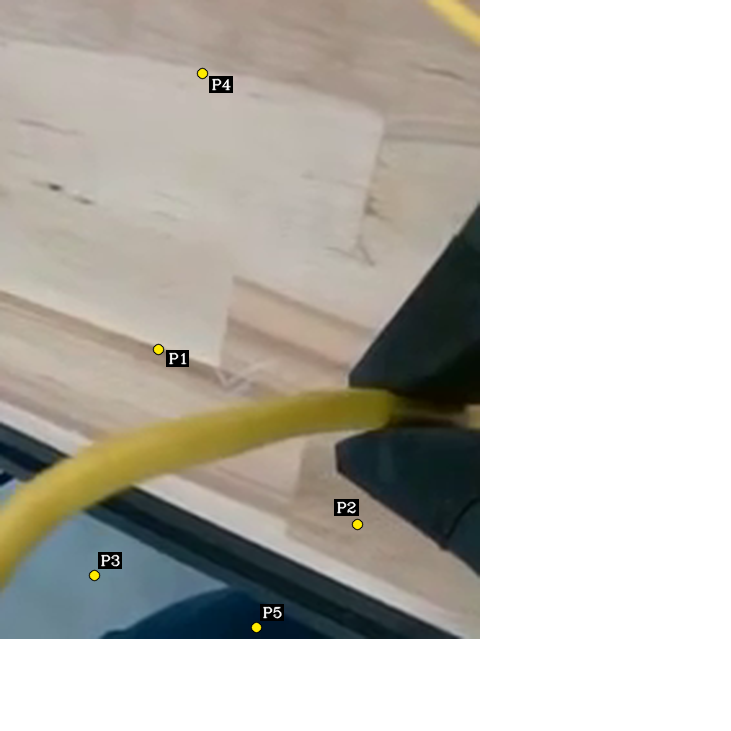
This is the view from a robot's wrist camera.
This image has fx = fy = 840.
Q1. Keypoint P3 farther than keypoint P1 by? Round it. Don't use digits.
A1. one hundred eight centimetres

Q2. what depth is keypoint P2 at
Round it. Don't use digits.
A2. twenty-five centimetres

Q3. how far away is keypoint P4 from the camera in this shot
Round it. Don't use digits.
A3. twenty-seven centimetres

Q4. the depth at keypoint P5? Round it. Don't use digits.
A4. fifty-three centimetres

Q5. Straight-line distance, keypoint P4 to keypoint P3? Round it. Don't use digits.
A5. one hundred twenty-four centimetres

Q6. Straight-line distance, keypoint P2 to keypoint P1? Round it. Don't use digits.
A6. nine centimetres

